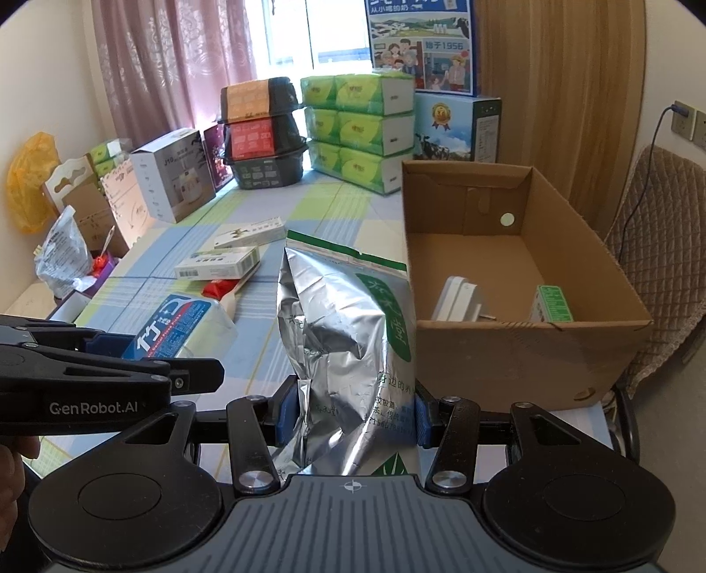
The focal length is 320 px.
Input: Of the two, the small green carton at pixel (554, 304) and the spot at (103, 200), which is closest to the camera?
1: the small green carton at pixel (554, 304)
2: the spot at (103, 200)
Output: 1
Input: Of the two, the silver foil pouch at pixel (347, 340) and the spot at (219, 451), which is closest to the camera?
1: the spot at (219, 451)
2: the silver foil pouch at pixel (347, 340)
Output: 2
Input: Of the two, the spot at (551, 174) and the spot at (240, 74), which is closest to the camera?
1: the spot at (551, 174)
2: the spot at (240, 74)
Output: 1
